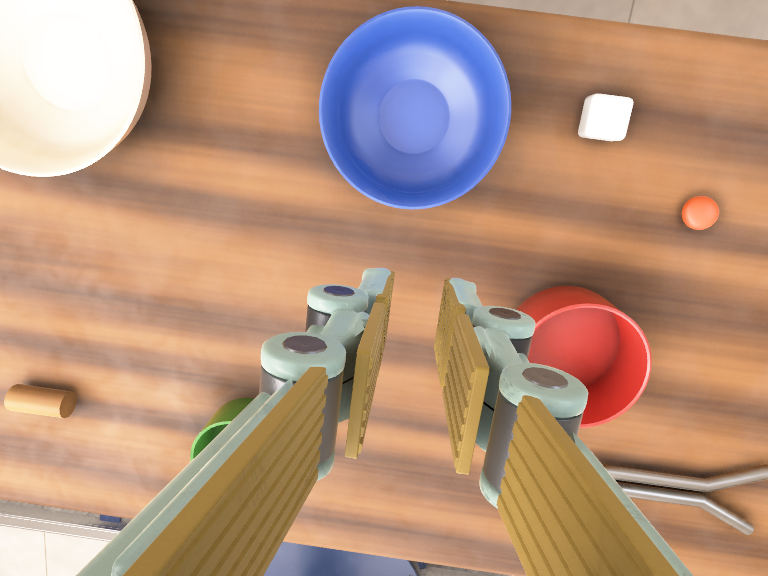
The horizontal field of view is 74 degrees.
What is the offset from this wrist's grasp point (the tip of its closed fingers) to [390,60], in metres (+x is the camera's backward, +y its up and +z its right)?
(-0.169, 0.181, -0.007)

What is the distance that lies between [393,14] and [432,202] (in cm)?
12.4

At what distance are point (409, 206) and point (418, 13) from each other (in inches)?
4.88

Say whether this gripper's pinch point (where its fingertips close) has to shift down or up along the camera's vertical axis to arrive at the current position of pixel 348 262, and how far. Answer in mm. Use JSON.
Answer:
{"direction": "up", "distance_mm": 37}

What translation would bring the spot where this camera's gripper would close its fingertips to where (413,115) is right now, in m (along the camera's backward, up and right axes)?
(-0.185, 0.146, 0.010)

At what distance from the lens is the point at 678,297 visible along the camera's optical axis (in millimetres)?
415

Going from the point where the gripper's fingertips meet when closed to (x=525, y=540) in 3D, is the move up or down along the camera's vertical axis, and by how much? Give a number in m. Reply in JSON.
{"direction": "down", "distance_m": 0.038}

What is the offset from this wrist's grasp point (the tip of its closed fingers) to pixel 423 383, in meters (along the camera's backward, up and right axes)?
(-0.247, -0.069, 0.023)

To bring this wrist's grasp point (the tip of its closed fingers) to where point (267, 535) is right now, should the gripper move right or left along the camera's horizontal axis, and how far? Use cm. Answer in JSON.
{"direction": "left", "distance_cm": 3.4}

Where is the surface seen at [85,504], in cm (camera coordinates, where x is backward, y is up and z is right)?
(-49.9, -21.4, -29.5)

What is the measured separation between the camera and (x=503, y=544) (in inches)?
19.06

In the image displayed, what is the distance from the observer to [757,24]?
3.493ft

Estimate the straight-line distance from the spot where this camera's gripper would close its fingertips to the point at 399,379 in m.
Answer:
0.26

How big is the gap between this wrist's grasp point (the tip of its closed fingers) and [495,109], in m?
0.22

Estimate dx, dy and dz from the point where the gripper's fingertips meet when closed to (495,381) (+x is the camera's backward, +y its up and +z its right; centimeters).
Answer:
(5.9, -1.0, 1.9)

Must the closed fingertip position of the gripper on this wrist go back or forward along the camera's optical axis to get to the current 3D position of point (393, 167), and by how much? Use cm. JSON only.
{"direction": "forward", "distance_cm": 18.9}

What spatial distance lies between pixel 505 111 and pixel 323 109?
123 millimetres

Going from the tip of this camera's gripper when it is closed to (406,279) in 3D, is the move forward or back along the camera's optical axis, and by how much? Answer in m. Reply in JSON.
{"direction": "forward", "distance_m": 0.224}

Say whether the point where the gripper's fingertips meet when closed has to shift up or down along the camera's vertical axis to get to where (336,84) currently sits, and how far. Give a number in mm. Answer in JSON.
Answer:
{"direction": "up", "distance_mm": 157}

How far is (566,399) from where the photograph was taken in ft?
0.38
